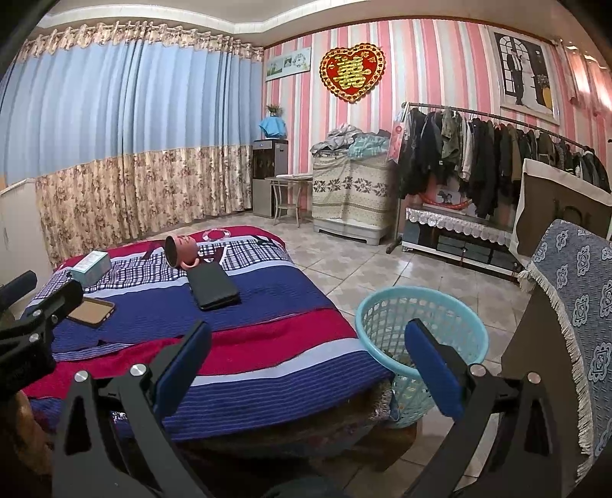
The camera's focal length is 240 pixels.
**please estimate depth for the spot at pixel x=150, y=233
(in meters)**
2.2

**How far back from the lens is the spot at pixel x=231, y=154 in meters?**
2.8

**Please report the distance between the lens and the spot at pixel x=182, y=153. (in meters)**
2.3

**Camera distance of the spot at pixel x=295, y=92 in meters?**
2.6

